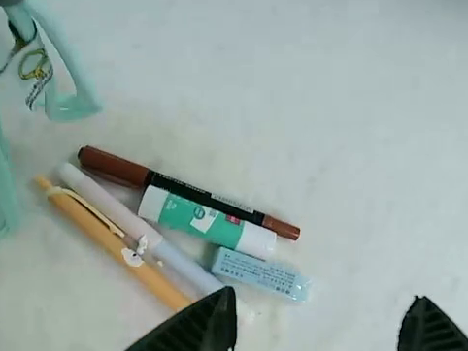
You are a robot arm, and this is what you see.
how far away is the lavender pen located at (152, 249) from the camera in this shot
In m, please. From where the picture was taken, the lavender pen located at (152, 249) is about 0.250 m away.
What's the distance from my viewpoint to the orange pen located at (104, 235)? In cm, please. The orange pen located at (104, 235) has a depth from the camera of 24.5 cm.
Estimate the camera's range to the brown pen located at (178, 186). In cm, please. The brown pen located at (178, 186) lies at roughly 25.7 cm from the camera.
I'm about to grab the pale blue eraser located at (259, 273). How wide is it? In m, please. To fit around the pale blue eraser located at (259, 273), the fingers should spread 0.016 m.
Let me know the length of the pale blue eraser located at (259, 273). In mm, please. Along its longest axis, the pale blue eraser located at (259, 273) measures 64 mm.
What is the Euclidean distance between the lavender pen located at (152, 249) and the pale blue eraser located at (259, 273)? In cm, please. Measured in 3D, the distance from the lavender pen located at (152, 249) to the pale blue eraser located at (259, 273) is 6.4 cm.
